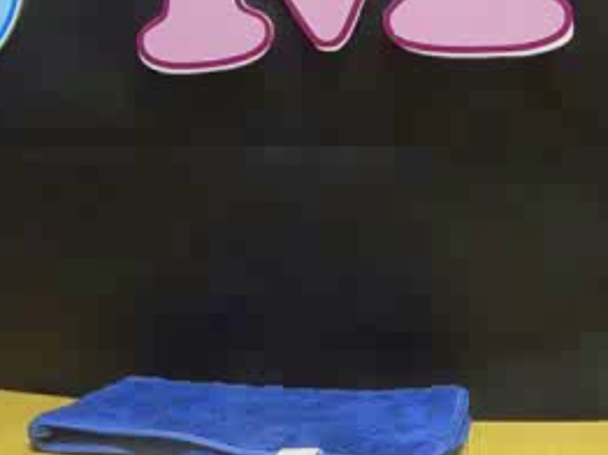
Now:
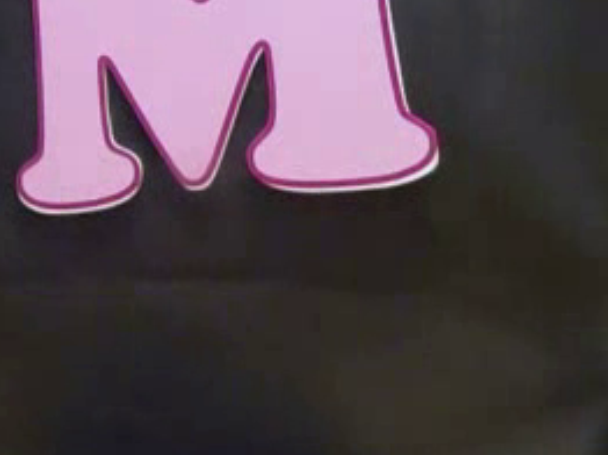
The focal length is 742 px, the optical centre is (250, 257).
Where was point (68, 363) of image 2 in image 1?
[175, 235]
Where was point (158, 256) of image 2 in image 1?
[283, 122]
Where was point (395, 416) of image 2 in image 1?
[512, 298]
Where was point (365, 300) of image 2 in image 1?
[490, 176]
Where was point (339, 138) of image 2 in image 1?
[477, 7]
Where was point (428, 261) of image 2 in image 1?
[551, 140]
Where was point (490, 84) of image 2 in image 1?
out of view
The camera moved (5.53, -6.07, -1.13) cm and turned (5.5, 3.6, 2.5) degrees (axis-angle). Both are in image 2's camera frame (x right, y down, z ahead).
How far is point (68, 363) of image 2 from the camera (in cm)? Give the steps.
Match in image 1: (175, 235)
Lens distortion: too large to triangulate
Depth by eye ≈ 61.3 cm
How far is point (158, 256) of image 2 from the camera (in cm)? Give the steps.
Match in image 1: (283, 122)
Lens distortion: too large to triangulate
Depth by eye ≈ 58.3 cm
